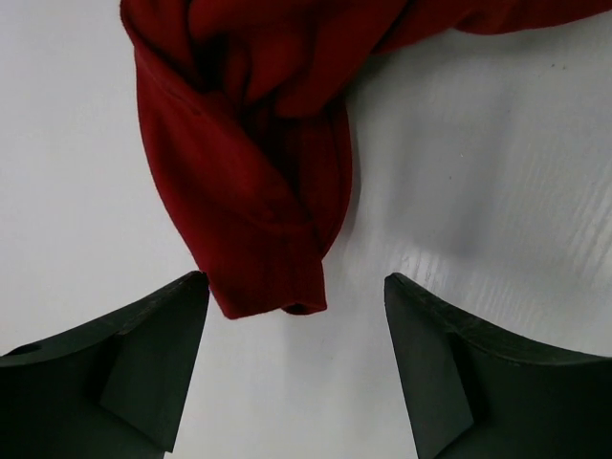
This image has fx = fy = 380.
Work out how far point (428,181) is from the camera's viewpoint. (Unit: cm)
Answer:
15.0 cm.
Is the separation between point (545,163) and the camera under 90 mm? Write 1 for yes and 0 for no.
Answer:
0
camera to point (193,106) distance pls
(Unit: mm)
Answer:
135 mm.
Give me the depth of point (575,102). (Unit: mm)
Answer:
120 mm.
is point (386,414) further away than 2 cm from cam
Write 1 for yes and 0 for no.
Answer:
1
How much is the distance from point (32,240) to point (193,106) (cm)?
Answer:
26.7 cm.
